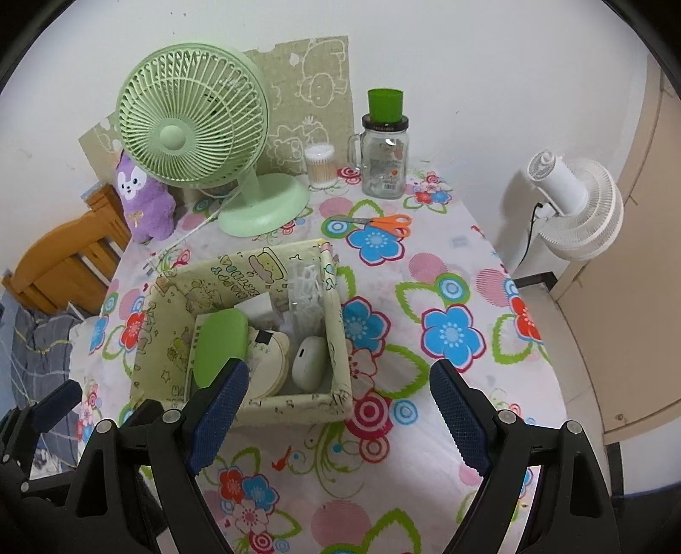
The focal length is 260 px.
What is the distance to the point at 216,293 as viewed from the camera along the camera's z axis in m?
0.281

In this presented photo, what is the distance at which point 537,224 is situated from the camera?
1.674 feet

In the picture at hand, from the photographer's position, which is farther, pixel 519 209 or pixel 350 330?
pixel 519 209

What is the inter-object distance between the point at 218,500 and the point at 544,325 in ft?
4.651

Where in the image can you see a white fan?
[575, 204]

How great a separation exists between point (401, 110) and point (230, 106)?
24.1 centimetres

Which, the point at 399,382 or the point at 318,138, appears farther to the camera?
the point at 318,138

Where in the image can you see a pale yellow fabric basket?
(336,327)

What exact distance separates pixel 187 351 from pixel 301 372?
0.152m

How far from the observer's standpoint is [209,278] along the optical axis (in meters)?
0.263

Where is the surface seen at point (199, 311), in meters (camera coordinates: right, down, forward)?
(-0.180, 0.025, 0.305)

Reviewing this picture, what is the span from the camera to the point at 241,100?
0.685 feet

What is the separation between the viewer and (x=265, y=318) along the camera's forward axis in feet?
0.887

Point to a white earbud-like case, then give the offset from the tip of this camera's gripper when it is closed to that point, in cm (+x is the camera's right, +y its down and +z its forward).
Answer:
(309, 362), offset (-2.7, 2.8, 10.1)

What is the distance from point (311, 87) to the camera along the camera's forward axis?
1.214ft

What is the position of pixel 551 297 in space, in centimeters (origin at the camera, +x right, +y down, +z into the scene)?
(114.6, 3.1, 107.1)

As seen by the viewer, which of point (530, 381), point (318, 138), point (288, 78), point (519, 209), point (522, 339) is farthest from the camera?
point (519, 209)

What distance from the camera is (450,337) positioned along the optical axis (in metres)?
0.281

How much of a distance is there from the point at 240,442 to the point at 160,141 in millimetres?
351

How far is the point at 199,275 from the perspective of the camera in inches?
10.13

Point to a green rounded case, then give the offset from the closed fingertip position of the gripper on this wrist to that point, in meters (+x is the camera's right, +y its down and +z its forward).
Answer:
(221,344), offset (-0.122, 0.018, 0.117)
